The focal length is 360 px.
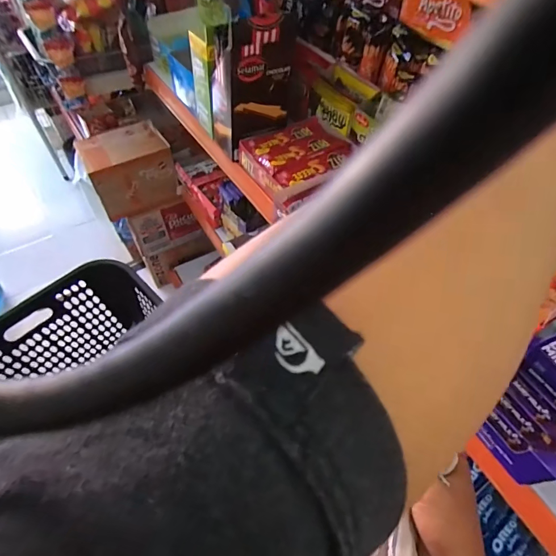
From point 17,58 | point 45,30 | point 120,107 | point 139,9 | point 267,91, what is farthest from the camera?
point 17,58

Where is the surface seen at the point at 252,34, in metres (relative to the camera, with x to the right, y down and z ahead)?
(-0.038, -0.356, 0.523)

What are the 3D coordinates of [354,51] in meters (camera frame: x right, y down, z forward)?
(0.139, -0.412, 0.651)

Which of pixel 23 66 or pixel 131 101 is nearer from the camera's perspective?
pixel 131 101

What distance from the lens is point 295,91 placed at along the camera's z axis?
0.698 metres

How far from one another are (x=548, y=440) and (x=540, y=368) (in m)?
0.086

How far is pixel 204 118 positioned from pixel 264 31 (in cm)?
26.4

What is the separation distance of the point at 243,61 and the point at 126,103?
3.726 feet

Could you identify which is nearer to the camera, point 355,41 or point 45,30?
point 355,41

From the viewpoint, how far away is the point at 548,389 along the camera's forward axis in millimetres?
431

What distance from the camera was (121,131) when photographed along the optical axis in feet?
3.986

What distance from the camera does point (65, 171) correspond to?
2288mm

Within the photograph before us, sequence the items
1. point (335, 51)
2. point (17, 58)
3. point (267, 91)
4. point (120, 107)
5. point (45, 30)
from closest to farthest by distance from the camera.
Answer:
point (267, 91) → point (335, 51) → point (45, 30) → point (120, 107) → point (17, 58)

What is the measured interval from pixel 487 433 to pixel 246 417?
0.405 meters

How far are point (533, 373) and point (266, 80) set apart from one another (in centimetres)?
58.3

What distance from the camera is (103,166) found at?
1.144m

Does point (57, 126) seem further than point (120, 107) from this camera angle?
Yes

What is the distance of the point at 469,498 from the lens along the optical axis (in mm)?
286

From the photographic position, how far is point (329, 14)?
26.85 inches

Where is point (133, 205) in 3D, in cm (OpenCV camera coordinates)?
(-50.3, -25.1, 125.0)

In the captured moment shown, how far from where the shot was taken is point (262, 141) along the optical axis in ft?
2.140

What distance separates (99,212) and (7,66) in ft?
2.814

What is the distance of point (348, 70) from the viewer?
0.666 m
